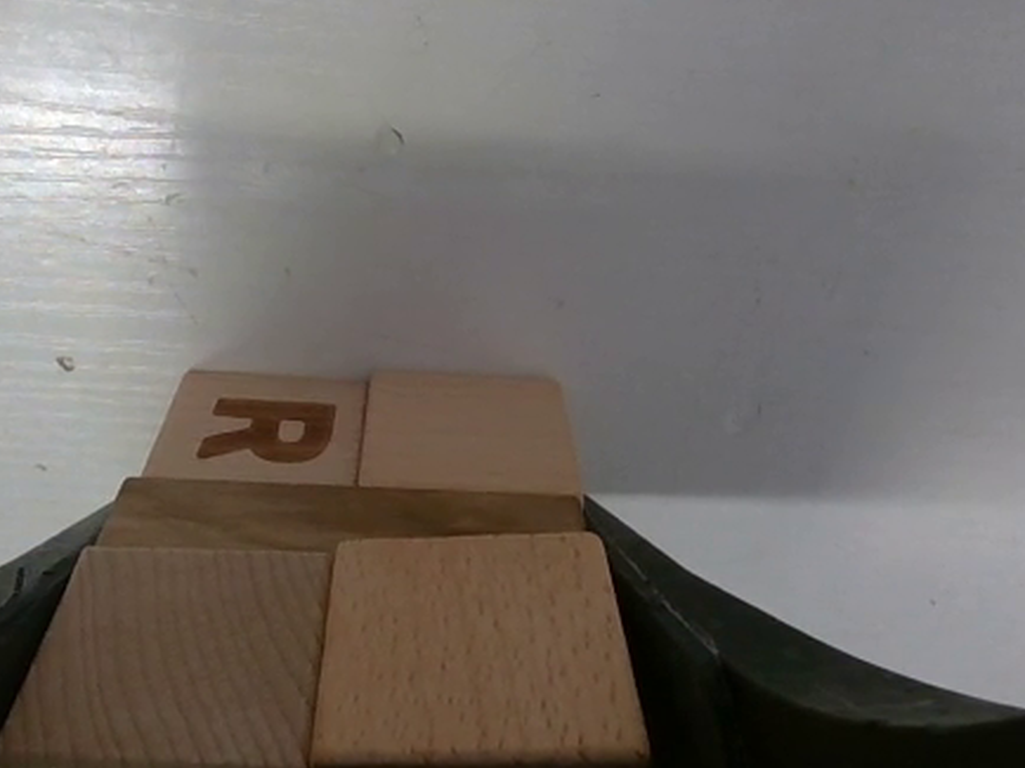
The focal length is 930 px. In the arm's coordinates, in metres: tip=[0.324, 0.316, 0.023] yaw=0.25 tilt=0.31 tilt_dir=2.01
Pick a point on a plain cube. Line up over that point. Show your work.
Plain cube: at (468, 431)
Where the gripper would land: (359, 514)
Error right in the picture: about 0.017 m
Error up in the picture: about 0.022 m
Picture right, in the arm's axes = (cos(yaw), sin(yaw)) = (cos(0.25), sin(0.25)) = (0.969, 0.247)
Picture up, in the arm's axes = (-sin(yaw), cos(yaw)) = (-0.247, 0.969)
Move = error right * picture right + error up * picture up = 0.017 * (0.969, 0.247) + 0.022 * (-0.247, 0.969) = (0.011, 0.026) m
Goal = tip + move = (0.324, 0.316) + (0.011, 0.026) = (0.335, 0.342) m
Distance to move = sqrt(0.011^2 + 0.026^2) = 0.028 m
Lined up to begin with (within 0.02 m)? 0.028 >= 0.02, so no
